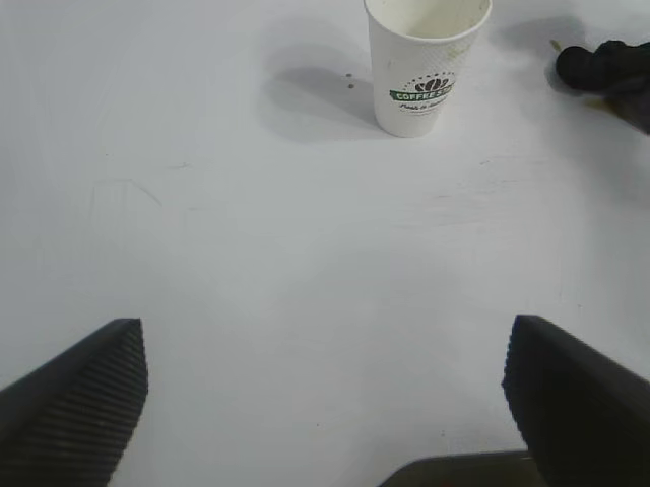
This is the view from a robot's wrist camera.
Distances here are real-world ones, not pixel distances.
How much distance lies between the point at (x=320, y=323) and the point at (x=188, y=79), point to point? 26.2 centimeters
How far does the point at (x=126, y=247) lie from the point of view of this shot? 39.9 centimeters
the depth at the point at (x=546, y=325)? 11.4 centimeters
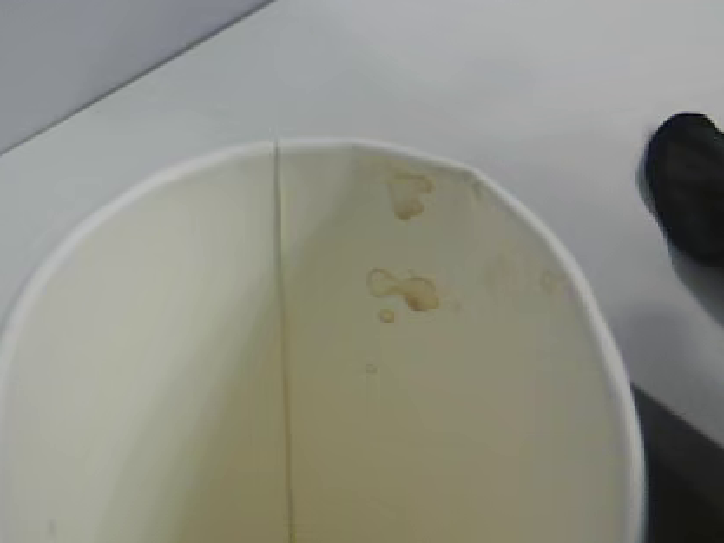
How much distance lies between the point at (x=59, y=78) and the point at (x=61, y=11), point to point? 3.7 centimeters
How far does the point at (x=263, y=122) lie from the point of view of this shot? 39.1 centimeters
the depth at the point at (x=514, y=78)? 41.3 centimeters
